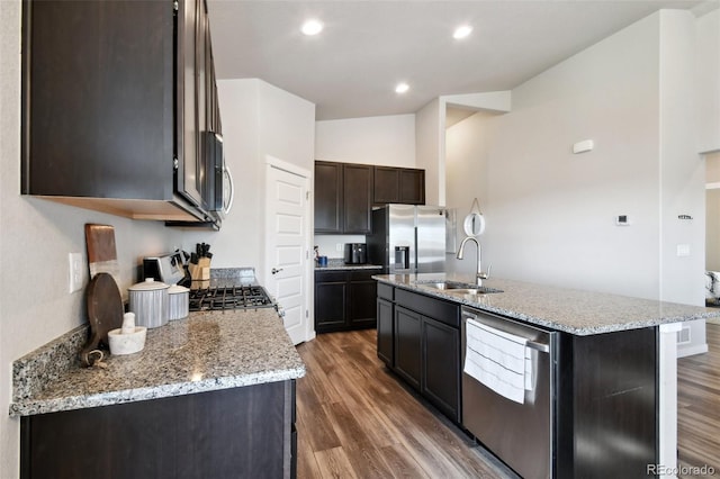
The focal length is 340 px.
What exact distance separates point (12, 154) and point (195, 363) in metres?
0.67

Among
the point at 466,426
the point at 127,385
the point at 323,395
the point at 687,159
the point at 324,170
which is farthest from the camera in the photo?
the point at 324,170

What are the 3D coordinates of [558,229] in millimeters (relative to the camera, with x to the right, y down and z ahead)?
(2433, -117, 4145)

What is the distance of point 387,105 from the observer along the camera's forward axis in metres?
4.95

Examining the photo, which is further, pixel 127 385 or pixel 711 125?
pixel 711 125

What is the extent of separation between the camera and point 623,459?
155 centimetres

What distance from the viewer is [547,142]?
431 centimetres

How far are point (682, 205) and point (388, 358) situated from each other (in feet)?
10.7

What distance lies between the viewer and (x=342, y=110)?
4957 millimetres

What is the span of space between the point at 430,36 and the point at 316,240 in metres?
3.09

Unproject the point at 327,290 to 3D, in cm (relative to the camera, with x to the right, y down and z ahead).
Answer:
(-44, 69, 459)

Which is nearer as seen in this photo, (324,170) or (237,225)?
(237,225)

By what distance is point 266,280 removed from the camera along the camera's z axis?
355 cm

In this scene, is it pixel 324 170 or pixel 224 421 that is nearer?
pixel 224 421

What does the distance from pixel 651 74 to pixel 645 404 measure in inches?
129

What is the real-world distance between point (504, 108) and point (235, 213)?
3983mm

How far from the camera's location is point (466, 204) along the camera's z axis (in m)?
5.77

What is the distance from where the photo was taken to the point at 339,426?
2.28m

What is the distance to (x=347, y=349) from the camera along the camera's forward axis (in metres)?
3.90

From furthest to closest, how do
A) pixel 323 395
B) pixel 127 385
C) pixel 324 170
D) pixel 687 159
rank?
pixel 324 170
pixel 687 159
pixel 323 395
pixel 127 385

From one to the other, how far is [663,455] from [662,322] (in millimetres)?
673

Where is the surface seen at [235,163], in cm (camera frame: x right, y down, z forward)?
(-131, -80, 356)

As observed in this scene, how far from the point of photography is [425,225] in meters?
4.82
